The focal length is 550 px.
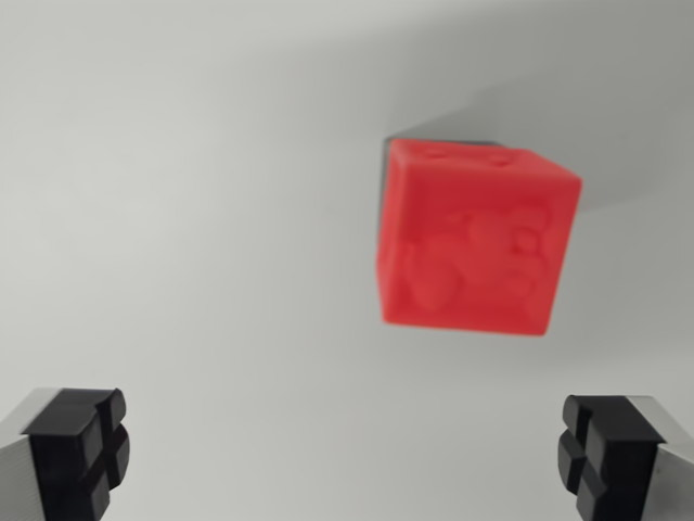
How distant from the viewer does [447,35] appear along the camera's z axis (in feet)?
0.832

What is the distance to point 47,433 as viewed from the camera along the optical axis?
0.094 meters

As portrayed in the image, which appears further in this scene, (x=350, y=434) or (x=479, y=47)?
(x=350, y=434)

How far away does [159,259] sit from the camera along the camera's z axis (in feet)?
0.937

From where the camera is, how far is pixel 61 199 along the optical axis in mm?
276

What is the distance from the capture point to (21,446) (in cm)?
9.2

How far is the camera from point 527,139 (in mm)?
267

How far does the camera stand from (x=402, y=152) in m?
0.191

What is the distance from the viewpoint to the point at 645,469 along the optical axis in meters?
0.094

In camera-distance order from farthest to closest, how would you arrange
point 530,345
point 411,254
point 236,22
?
1. point 530,345
2. point 236,22
3. point 411,254

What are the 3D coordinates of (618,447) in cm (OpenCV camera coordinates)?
(4.5, 3.2, 9.4)

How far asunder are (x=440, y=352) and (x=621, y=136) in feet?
0.464

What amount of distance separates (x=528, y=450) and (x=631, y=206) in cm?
14.9

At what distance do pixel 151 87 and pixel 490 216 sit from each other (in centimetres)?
17.8

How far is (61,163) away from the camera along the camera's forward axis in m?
0.270

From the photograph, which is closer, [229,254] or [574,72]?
[574,72]

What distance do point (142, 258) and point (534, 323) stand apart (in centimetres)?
19.9

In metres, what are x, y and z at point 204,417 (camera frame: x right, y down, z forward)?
(-0.086, 0.088, 0.313)

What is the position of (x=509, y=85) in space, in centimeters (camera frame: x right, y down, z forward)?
(7.2, -8.3, 26.0)

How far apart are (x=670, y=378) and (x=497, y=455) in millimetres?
105

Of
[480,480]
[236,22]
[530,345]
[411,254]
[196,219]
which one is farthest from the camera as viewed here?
[480,480]

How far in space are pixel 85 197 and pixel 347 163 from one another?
5.19 inches
